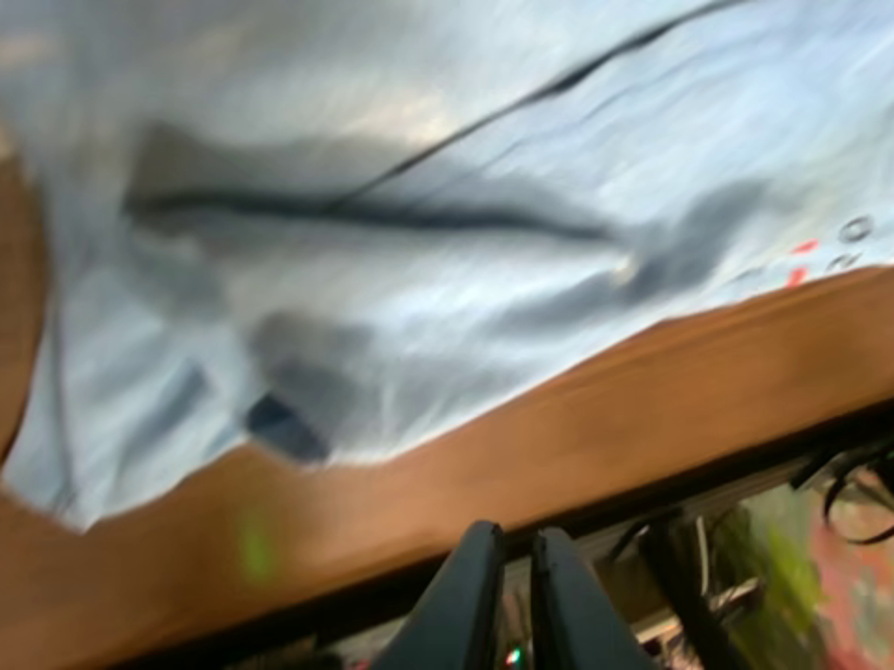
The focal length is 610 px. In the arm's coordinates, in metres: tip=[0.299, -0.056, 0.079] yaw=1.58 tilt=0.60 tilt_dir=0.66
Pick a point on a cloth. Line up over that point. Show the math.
Cloth: at (393, 196)
Going straight down, the gripper lands at: (386, 225)
Offset right in the picture: about 0.004 m
Offset up in the picture: about 0.000 m
Picture right, in the arm's axes = (cos(yaw), sin(yaw)) = (cos(1.58), sin(1.58)) = (-0.009, 1.000)
Picture up, in the arm's axes = (-sin(yaw), cos(yaw)) = (-1.000, -0.009)
Move = offset right * picture right + offset up * picture up = 0.004 * (-0.009, 1.000) + 0.000 * (-1.000, -0.009) = (0.000, 0.004) m
New position = tip + move = (0.299, -0.056) + (0.000, 0.004) = (0.299, -0.052) m
Length of the move = sqrt(0.000^2 + 0.004^2) = 0.004 m
Lined up already (within 0.02 m)? 0.004 < 0.02, so yes
